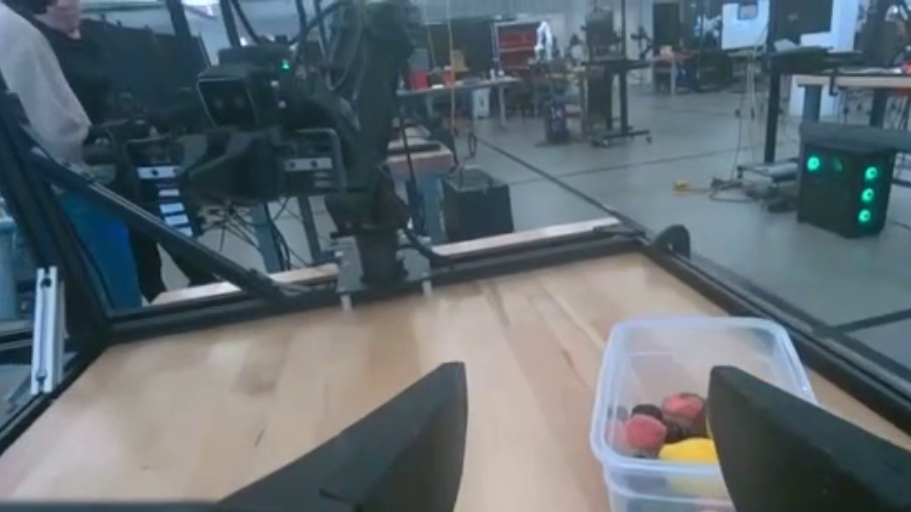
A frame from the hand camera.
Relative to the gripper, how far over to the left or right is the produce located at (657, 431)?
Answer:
right 7.5 centimetres
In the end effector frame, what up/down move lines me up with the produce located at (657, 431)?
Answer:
down 16.0 centimetres
